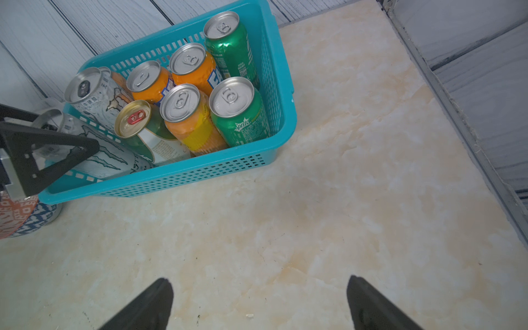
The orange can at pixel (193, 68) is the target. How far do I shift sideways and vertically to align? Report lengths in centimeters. left: 8.9, then up: 9.7
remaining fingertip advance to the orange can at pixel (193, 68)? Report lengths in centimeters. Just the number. 20.9
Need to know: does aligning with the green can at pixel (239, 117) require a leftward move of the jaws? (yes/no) Yes.
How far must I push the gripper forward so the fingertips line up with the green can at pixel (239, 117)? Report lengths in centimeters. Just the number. 14.3
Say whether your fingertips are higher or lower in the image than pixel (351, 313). Higher.
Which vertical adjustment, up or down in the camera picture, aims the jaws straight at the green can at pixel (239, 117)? up
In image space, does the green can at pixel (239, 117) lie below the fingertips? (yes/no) No.
